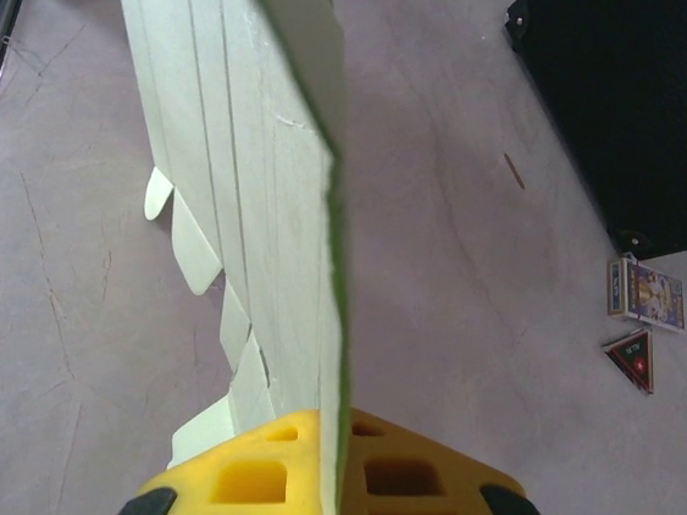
> Which one is deeper in the image, the point at (632, 3) or the point at (104, 502)?
The point at (632, 3)
> Which one is deeper in the image, the point at (453, 504) or the point at (353, 222)?
The point at (353, 222)
> Which one is deeper in the image, the point at (117, 39) or the point at (405, 49)?
The point at (405, 49)
> Distance of the point at (384, 84) from the lens?
44.7 centimeters
> Determine the distance from the point at (104, 502) to the point at (405, 49).
44.7 centimeters
